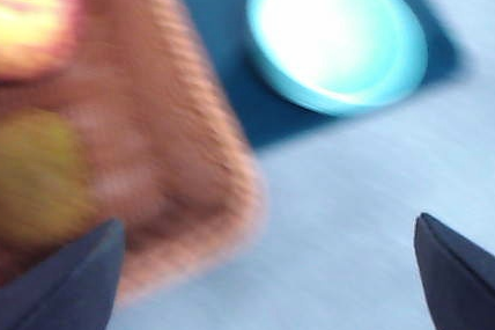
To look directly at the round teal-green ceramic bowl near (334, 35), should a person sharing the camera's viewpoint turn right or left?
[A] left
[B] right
[B] right
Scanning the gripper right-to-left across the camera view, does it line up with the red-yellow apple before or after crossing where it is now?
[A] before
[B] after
[B] after
